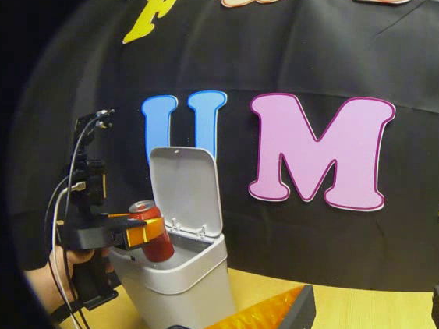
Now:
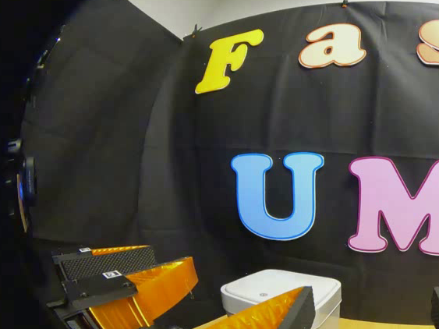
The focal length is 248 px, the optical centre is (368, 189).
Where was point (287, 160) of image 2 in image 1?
[191, 99]
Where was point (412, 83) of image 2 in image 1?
[334, 17]
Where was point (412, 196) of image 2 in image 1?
[316, 138]
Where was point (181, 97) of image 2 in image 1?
[111, 49]
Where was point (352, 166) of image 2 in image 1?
[254, 103]
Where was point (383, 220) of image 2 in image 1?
[284, 164]
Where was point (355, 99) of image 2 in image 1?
[269, 34]
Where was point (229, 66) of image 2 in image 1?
[157, 14]
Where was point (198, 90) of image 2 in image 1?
[125, 39]
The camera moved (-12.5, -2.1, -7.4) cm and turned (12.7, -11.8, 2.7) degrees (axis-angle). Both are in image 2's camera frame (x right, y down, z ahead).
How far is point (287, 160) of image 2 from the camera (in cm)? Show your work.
Same point in image 1: (191, 99)
Lens distortion: too large to triangulate
Depth by eye ~ 72.6 cm
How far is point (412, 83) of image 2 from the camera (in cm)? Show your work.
Same point in image 1: (334, 17)
Lens distortion: too large to triangulate
Depth by eye ~ 68.7 cm
